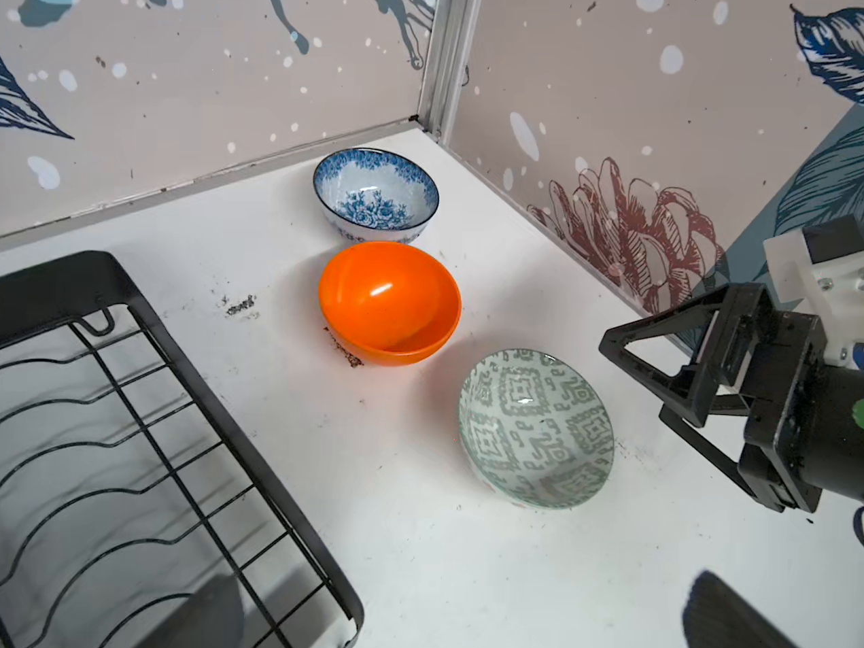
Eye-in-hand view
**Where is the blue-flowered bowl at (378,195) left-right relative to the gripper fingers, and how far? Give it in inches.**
Just about 3.4 in to the left.

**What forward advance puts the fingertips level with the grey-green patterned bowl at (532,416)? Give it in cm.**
25.0 cm from the fingertips.

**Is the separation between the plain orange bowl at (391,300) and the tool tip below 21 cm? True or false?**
false

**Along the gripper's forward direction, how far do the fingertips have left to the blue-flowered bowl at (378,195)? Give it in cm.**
The blue-flowered bowl at (378,195) is 43.8 cm ahead.

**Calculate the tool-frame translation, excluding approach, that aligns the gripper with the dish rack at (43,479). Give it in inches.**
In the gripper's frame, pointing the fingers straight at the dish rack at (43,479) calls for a shift of 10.0 in to the left and 4.4 in down.

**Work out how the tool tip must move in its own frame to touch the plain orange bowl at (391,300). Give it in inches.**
The TCP reaches the plain orange bowl at (391,300) after a tool-frame translation of 2.3 in to the left, 2.8 in down and 12.2 in forward.

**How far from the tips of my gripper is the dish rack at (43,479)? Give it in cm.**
31.5 cm in a straight line.

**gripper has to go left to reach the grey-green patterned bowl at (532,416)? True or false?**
false

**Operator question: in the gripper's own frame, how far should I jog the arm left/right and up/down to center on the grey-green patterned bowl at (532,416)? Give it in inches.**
You'd move 2.4 in to the right and 5.7 in down.

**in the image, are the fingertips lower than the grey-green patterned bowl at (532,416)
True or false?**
True.

